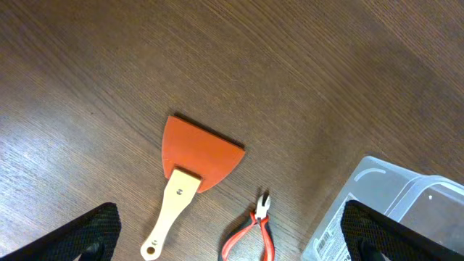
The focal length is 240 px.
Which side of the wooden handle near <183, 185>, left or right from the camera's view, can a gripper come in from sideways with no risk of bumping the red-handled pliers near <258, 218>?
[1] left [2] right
1
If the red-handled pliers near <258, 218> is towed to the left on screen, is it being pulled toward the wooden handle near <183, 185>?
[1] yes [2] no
1
